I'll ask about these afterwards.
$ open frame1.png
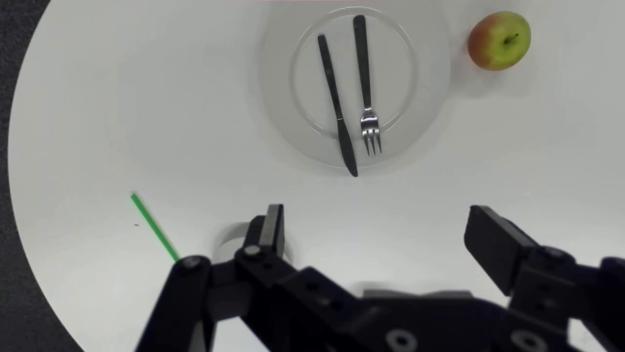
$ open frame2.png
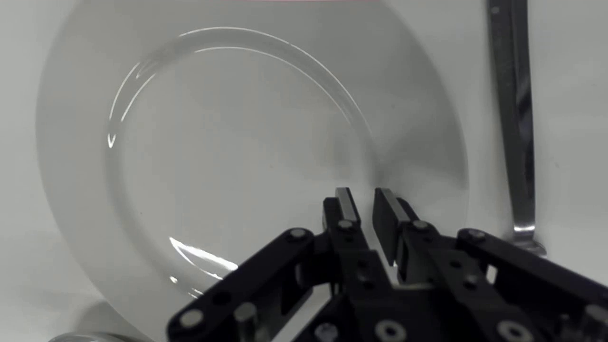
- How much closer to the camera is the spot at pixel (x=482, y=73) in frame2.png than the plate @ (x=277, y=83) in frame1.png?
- 30.5 centimeters.
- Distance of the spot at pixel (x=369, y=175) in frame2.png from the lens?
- About 18.4 centimeters.
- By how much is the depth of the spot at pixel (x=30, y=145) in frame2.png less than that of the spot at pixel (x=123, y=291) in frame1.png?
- 39.4 centimeters.
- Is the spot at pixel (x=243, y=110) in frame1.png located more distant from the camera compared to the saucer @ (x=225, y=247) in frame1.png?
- No.
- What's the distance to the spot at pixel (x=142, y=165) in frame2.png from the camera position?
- About 21.8 centimeters.
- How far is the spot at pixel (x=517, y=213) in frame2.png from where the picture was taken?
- About 17.1 centimeters.
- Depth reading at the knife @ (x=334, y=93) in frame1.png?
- About 47.2 centimeters.
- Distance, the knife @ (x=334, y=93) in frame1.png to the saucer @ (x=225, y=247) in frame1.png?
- About 31.8 centimeters.
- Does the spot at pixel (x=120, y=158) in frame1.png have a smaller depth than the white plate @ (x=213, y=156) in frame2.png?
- No.
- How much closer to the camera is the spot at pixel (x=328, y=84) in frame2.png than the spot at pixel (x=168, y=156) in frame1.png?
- 35.7 centimeters.
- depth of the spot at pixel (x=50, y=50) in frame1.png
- About 48.3 centimeters.
